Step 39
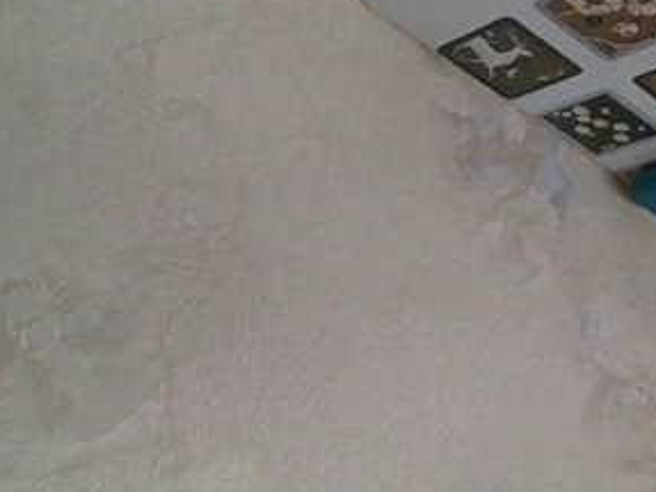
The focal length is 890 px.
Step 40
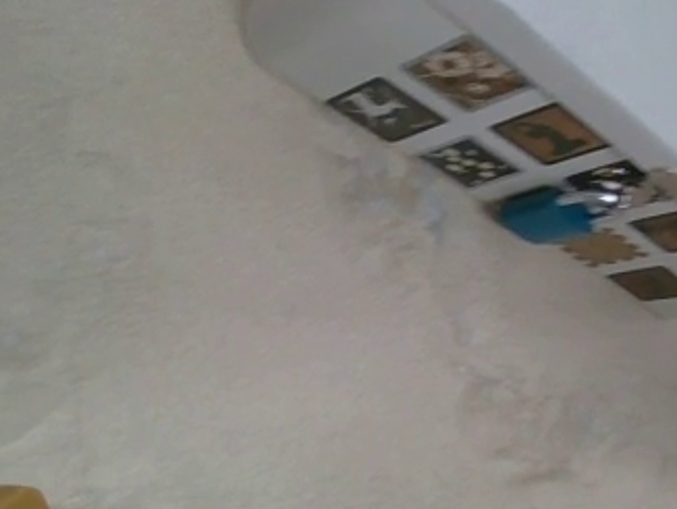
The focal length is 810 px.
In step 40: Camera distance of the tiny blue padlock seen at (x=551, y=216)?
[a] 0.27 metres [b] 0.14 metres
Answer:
a
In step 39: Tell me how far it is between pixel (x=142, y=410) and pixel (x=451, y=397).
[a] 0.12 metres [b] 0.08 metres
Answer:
b
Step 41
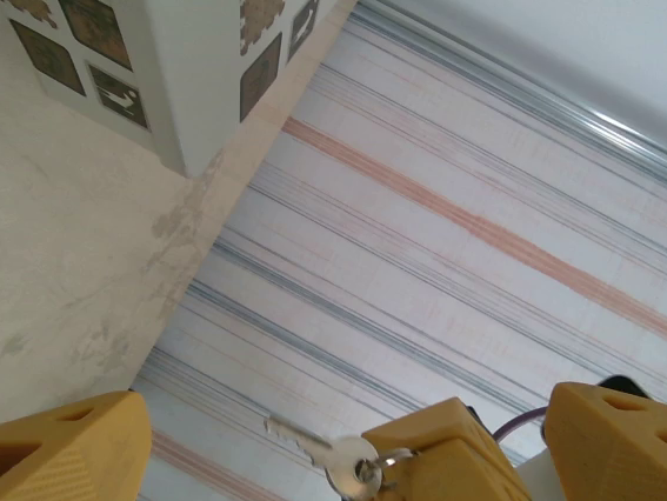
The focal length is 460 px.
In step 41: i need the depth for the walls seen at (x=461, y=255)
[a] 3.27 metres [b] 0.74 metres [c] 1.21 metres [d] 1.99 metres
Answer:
b
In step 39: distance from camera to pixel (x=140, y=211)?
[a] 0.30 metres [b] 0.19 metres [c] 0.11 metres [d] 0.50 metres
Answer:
b
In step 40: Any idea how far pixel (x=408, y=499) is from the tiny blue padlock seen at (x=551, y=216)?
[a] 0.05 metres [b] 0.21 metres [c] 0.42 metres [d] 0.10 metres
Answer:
d
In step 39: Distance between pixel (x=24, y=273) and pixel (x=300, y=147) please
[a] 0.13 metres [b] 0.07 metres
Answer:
b
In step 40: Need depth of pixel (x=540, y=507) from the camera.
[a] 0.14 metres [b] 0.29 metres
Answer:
b
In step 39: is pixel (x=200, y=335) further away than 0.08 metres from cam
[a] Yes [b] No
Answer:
a
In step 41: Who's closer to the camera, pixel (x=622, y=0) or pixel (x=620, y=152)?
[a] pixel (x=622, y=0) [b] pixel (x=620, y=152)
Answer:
a
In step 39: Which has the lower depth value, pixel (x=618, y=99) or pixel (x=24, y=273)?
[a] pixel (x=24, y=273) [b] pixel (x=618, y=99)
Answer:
a
